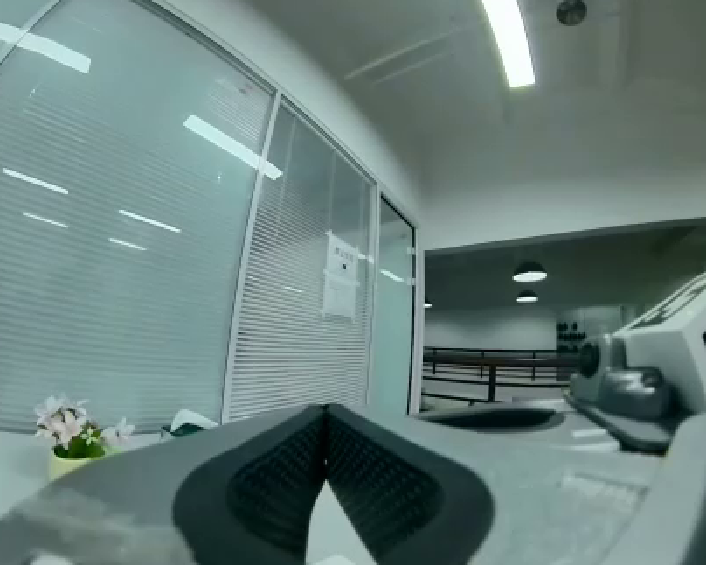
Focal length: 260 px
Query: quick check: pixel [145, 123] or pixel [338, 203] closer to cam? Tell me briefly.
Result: Looks like pixel [145, 123].
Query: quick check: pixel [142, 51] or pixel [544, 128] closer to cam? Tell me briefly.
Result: Looks like pixel [142, 51].
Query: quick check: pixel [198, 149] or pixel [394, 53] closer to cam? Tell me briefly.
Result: Looks like pixel [198, 149].
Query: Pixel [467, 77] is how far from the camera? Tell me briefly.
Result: Somewhere near 6.6 feet.
